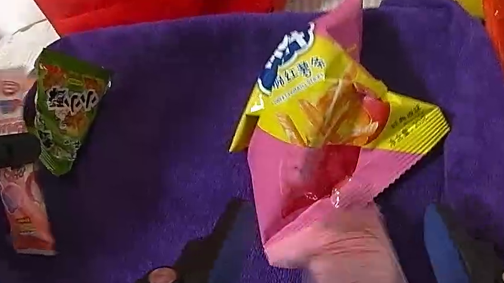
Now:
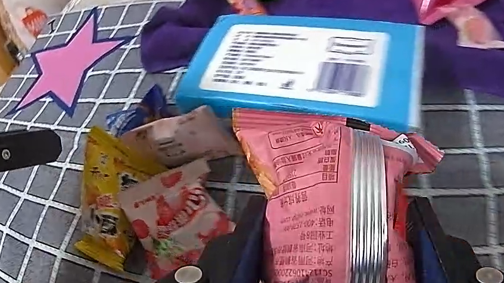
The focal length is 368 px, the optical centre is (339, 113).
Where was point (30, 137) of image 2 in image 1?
moved
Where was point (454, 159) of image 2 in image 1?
out of view
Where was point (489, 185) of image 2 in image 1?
out of view
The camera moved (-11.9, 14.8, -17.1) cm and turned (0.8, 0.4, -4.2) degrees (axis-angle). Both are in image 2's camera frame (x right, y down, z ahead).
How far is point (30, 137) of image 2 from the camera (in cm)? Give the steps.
In image 1: it moved, so can't triangulate
Depth by eye ≈ 14.2 cm
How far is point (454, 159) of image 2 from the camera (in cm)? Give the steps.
In image 1: out of view, so can't triangulate
Depth by eye ≈ 24.3 cm
